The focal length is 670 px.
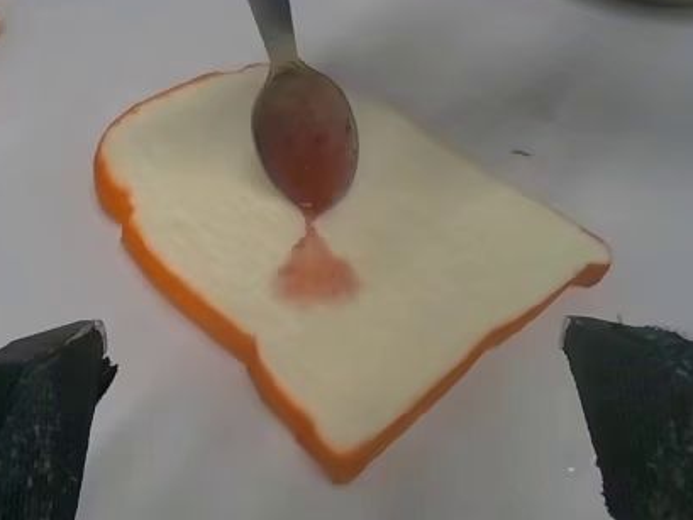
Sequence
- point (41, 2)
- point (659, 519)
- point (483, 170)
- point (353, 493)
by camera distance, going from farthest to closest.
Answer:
1. point (41, 2)
2. point (483, 170)
3. point (353, 493)
4. point (659, 519)

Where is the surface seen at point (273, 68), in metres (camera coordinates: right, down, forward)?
(-0.021, -0.054, 0.187)

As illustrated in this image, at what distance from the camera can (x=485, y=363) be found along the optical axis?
0.589 feet

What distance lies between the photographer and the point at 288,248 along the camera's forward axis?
0.185 metres

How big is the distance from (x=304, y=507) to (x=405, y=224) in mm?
87

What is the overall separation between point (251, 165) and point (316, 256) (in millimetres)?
41

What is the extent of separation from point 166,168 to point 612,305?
13.8cm

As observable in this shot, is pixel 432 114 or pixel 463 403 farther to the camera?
pixel 432 114

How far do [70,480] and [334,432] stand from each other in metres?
0.077

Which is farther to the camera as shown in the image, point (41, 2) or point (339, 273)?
point (41, 2)

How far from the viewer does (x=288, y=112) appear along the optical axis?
7.37 inches

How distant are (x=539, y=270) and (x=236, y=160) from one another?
9.5 cm

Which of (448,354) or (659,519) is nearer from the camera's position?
(659,519)

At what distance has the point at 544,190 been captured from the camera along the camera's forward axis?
234 millimetres

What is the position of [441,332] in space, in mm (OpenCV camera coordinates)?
(24, 19, 173)

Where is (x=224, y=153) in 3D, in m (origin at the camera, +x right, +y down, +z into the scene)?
(-0.038, -0.033, 0.207)

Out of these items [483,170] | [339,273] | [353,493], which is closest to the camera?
[353,493]

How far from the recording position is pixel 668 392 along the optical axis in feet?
0.262

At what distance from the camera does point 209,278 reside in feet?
0.573

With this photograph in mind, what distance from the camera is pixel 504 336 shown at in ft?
0.599

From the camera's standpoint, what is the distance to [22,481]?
6.7 cm

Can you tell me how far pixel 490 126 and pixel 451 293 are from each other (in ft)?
0.317

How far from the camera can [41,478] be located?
72mm
